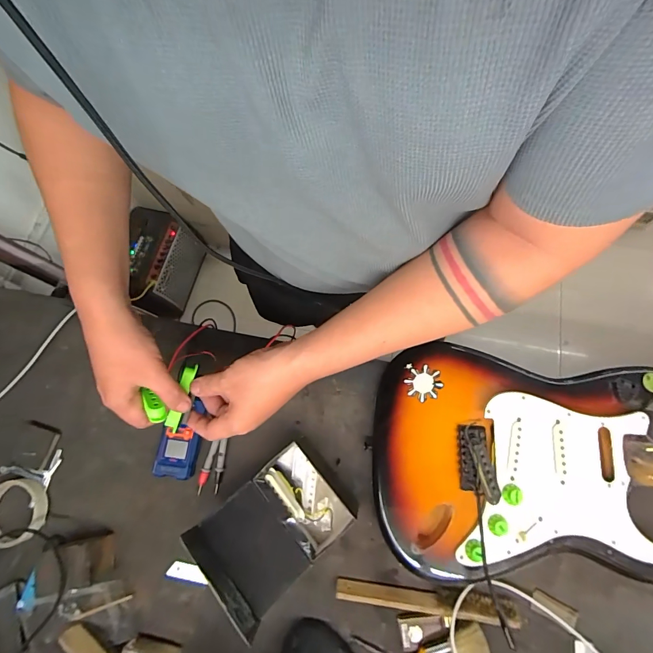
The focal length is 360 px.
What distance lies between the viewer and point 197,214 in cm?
126.6

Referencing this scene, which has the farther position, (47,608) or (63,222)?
(47,608)

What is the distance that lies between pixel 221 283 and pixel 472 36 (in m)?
1.387

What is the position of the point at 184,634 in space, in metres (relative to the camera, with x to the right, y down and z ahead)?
(-0.186, 0.405, 0.502)

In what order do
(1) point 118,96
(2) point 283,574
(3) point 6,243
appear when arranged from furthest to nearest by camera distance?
(3) point 6,243 → (2) point 283,574 → (1) point 118,96

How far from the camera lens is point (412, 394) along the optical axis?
54.5cm

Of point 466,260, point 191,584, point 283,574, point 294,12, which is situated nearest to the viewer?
point 294,12

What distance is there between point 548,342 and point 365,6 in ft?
4.867

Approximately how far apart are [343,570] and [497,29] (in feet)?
1.938

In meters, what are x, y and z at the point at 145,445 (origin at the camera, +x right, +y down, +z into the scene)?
(-0.282, 0.183, 0.578)

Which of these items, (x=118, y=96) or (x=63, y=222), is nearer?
(x=118, y=96)

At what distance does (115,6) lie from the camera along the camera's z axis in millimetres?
180

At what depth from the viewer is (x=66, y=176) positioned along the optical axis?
0.354 meters

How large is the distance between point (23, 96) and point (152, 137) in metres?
0.206

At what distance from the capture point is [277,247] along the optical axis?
1.148 feet

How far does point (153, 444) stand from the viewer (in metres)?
0.582

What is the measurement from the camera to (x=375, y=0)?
153 mm

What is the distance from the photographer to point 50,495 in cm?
55.1

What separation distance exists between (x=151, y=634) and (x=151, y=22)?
659mm

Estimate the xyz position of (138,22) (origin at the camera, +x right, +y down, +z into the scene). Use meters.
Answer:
(-0.100, -0.162, 0.186)

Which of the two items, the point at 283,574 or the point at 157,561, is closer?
the point at 283,574

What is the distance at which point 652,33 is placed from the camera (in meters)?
0.144

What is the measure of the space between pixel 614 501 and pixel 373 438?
31.4 cm
